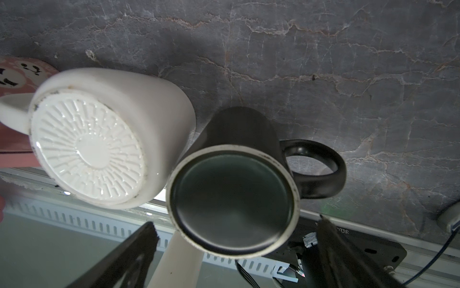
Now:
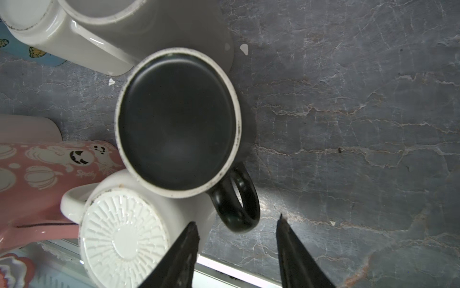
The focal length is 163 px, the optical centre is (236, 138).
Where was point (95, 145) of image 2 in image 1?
[23, 63]
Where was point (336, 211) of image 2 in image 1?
[300, 137]
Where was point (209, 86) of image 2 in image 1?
out of view
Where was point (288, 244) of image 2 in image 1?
on the gripper
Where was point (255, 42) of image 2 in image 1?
out of view
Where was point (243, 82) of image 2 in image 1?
out of view
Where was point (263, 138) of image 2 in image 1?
[236, 61]
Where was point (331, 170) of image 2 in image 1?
[302, 98]
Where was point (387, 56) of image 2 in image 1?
out of view
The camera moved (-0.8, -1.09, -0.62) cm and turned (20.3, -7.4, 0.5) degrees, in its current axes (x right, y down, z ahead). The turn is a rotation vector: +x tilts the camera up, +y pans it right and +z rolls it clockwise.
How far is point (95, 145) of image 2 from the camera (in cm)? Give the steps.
In image 1: (23, 63)
Lens distortion: small, but non-square pixels can throw off triangulation
Depth ≈ 19.4 cm
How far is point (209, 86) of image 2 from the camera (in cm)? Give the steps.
In image 1: out of view, so can't triangulate
Depth ≈ 8.7 cm
